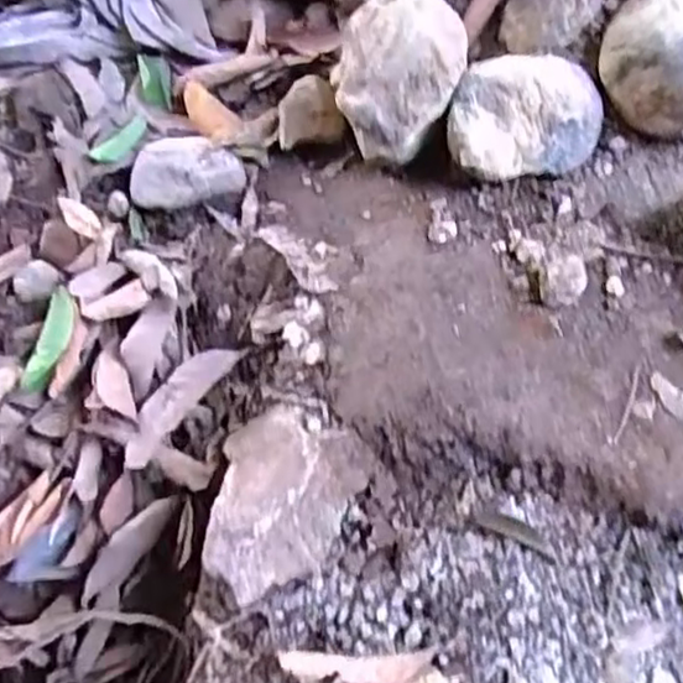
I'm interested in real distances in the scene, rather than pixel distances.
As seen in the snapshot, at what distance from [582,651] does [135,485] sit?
1.209 feet

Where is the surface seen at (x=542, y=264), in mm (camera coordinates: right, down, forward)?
(148, -57, 582)

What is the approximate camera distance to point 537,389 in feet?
1.814

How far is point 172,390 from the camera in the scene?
2.159 ft

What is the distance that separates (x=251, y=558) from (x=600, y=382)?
10.54 inches

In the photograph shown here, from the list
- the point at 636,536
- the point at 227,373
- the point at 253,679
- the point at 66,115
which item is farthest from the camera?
the point at 66,115

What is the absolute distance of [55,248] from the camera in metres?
0.717

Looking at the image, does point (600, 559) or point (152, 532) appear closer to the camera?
point (600, 559)

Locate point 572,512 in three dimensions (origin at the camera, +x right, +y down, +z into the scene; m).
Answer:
(0.153, 0.113, 0.529)

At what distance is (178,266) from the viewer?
686 mm

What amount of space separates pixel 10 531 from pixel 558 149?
0.516m

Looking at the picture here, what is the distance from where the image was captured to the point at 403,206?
2.061 ft

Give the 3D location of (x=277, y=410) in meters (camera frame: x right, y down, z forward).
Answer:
(-0.045, 0.049, 0.597)

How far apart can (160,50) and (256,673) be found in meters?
0.556

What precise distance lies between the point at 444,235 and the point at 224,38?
0.307 m

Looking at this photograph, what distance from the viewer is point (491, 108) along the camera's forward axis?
588 mm

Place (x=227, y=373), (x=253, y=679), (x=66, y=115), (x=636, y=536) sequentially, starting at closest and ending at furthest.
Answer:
1. (x=636, y=536)
2. (x=253, y=679)
3. (x=227, y=373)
4. (x=66, y=115)

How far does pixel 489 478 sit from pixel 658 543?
0.116m

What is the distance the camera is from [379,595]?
0.555 m

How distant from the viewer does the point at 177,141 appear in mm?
708

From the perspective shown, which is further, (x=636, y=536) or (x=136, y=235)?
(x=136, y=235)

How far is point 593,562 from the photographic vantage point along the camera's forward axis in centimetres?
52.1
